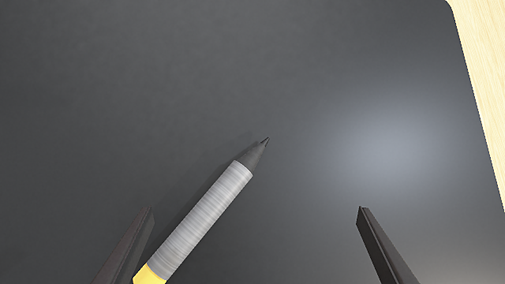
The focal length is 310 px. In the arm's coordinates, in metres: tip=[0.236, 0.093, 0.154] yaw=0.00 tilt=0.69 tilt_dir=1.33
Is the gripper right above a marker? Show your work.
Marker: at (200, 219)
Going straight down, the gripper lands at: (229, 210)
Error right in the image: about -0.019 m
Error up in the image: about -0.005 m
Image right, in the arm's axes = (cos(yaw), sin(yaw)) = (cos(0.00), sin(0.00)) = (1.000, 0.000)
Image up, in the arm's axes = (-sin(yaw), cos(yaw)) = (0.000, 1.000)
Move = error right * image right + error up * image up = -0.019 * (1.000, 0.000) + (-0.005) * (0.000, 1.000) = (-0.019, -0.005) m
Target = tip + move = (0.236, 0.093) + (-0.019, -0.005) = (0.217, 0.088) m
Distance to move = sqrt((-0.019)^2 + (-0.005)^2) = 0.01965 m
Lined up (within 0.02 m)? 0.01965 < 0.02, so yes
